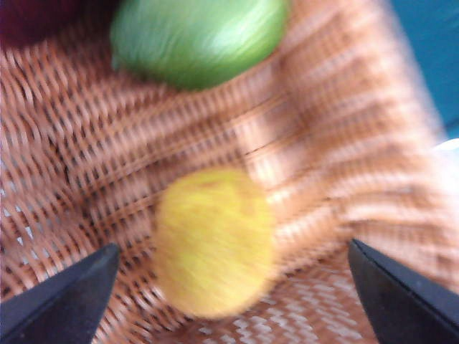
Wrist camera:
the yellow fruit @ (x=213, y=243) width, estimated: 2.2 inches
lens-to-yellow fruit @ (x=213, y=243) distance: 5.4 inches
